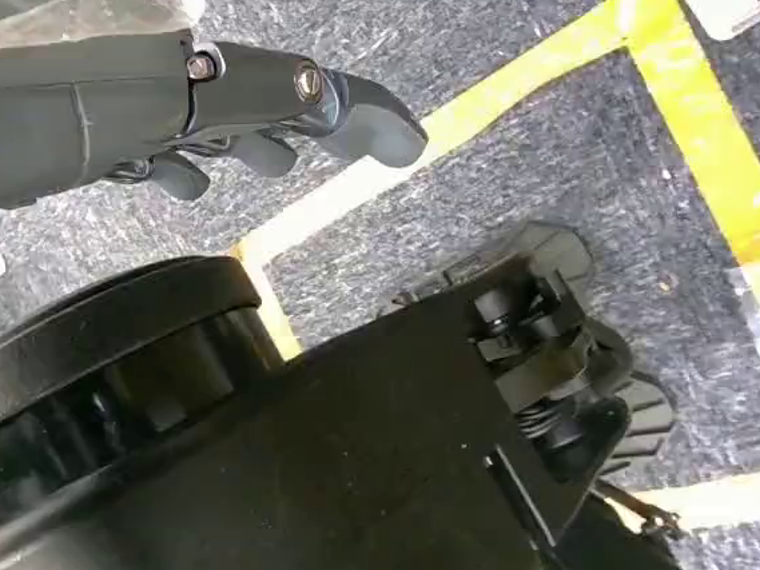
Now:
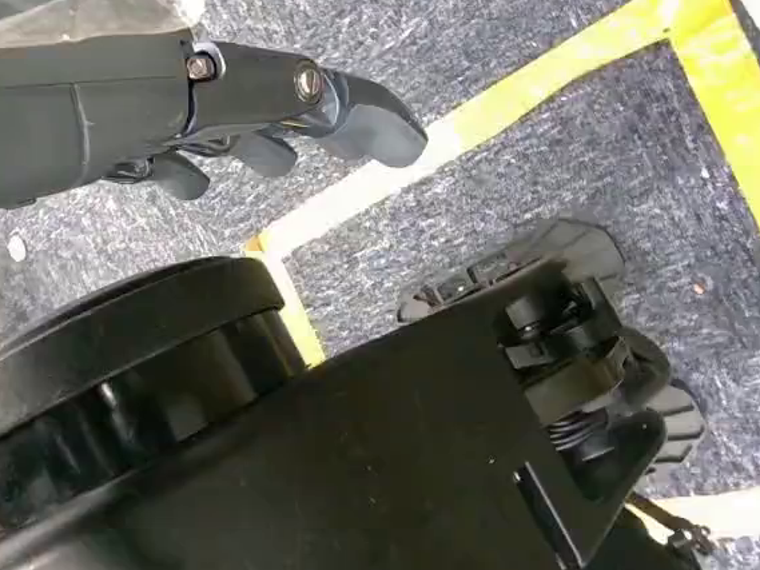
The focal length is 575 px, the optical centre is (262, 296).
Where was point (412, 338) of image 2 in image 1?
[385, 327]
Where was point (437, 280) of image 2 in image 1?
[414, 285]
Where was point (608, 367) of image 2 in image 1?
[572, 355]
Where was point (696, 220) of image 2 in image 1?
[660, 220]
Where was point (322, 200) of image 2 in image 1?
[300, 208]
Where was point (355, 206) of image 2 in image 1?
[333, 213]
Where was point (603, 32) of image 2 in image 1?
[565, 41]
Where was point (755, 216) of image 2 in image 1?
[714, 215]
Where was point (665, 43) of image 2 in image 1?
[624, 51]
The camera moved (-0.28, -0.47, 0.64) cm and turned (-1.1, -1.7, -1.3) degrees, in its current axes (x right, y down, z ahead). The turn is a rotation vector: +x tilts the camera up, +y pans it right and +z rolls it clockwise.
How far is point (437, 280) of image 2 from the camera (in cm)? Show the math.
Match in image 1: (414, 285)
Lens distortion: small
Corrected for the turn = (414, 285) rotated by (1.1, 1.7, 1.3) degrees = (433, 277)
Parallax in x = 433 − 437 = -4 px, too small to triangulate
Depth ≈ 66.4 cm
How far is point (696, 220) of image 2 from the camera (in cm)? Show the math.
Match in image 1: (660, 220)
Lens distortion: small
Corrected for the turn = (660, 220) rotated by (1.1, 1.7, 1.3) degrees = (689, 216)
Parallax in x = 689 − 696 = -7 px, too small to triangulate
Depth ≈ 51.4 cm
